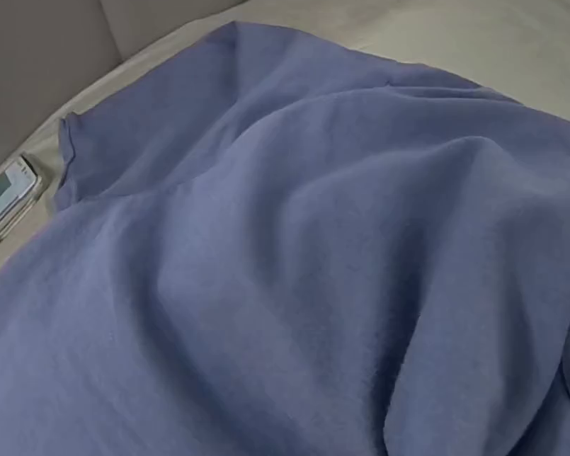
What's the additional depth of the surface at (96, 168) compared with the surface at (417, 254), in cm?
Just about 12.2 cm.

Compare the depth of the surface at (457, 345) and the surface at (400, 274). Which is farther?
The surface at (400, 274) is deeper.

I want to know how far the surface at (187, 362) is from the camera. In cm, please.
Looks like 12.4 cm.

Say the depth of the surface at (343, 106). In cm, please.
It's 15.9 cm away.

